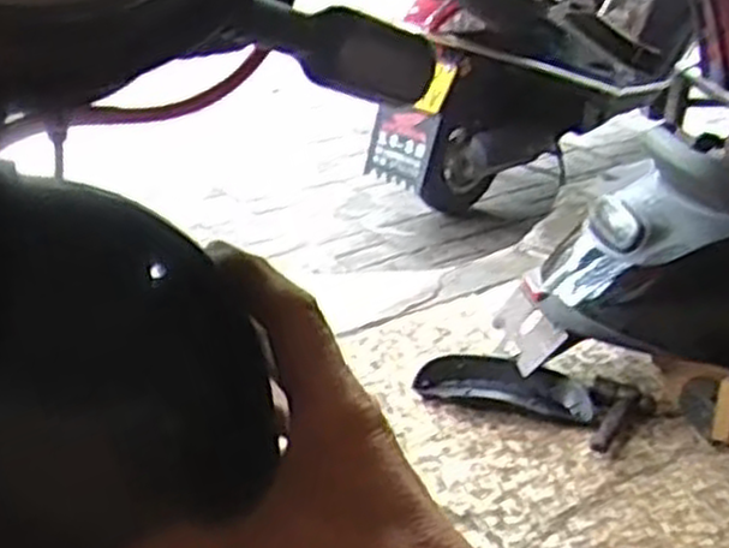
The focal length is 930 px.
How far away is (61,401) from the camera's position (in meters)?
0.283

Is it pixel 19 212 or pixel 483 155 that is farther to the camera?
pixel 483 155

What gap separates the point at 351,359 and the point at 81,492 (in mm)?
1618

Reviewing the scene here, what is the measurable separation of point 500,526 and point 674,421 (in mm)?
527

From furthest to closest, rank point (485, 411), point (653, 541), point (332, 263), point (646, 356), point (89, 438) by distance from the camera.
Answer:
1. point (332, 263)
2. point (646, 356)
3. point (485, 411)
4. point (653, 541)
5. point (89, 438)

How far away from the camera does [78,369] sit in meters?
0.288

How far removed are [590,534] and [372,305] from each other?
0.949m

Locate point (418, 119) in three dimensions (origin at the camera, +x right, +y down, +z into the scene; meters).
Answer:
(0.161, -0.465, 2.837)

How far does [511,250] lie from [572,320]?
2.348 feet

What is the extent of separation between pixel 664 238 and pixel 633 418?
339 millimetres

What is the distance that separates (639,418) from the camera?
1777mm

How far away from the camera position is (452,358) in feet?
6.198

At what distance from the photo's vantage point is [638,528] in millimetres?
1507

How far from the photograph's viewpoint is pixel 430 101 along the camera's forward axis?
111.42 inches

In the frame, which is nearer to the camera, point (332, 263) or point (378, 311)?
point (378, 311)

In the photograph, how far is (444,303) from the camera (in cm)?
213.1

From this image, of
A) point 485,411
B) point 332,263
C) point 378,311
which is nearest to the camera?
point 485,411

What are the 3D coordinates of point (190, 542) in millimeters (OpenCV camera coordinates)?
(-51, 79, 267)

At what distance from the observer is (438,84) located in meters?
2.759

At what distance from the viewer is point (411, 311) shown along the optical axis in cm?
214.1

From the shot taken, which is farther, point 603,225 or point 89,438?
point 603,225

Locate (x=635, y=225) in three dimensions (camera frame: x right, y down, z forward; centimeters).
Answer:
(50.6, -9.0, 178.1)

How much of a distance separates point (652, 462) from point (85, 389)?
5.087 ft
